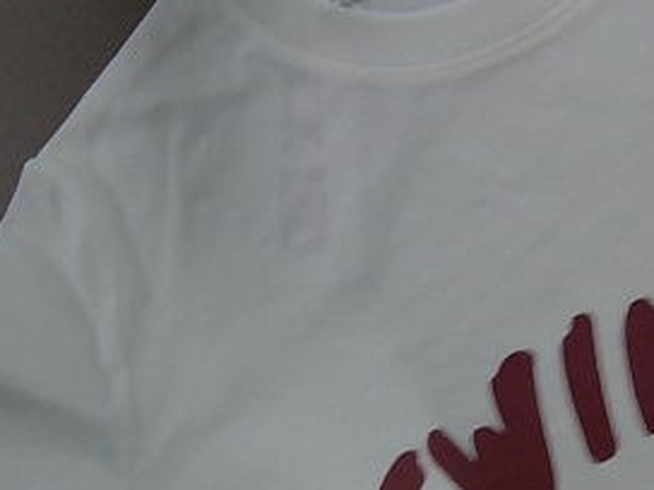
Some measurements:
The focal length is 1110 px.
> distance camera the spot at [109, 301]
Roughly is fine. Spell it out.
forty-four centimetres
> distance from camera to the spot at [49, 457]? Roughly is fine. Spell it out.
forty-five centimetres
> is the spot at [294, 164] further away than 18 centimetres from cam
True or false?
true
> Can you tell how far the spot at [652, 68] is from the camera? Roughly is fine. Spell it out.
thirty-four centimetres
